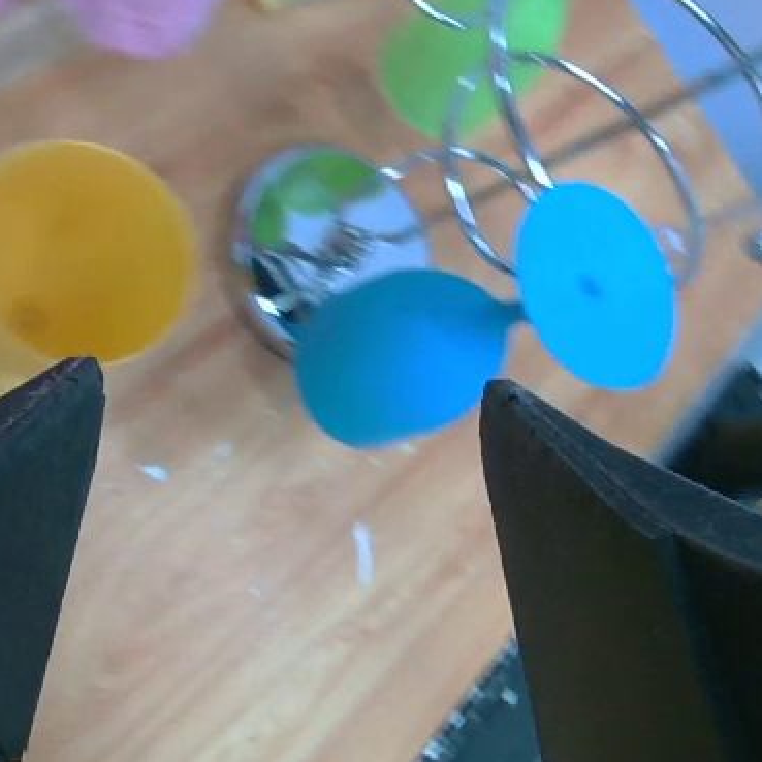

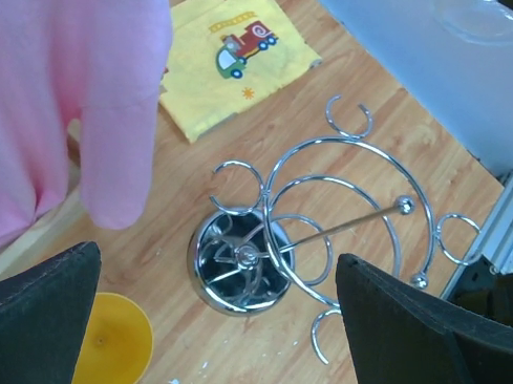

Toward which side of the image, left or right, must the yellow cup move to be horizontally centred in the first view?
right
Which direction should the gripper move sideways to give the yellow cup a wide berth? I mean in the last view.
right
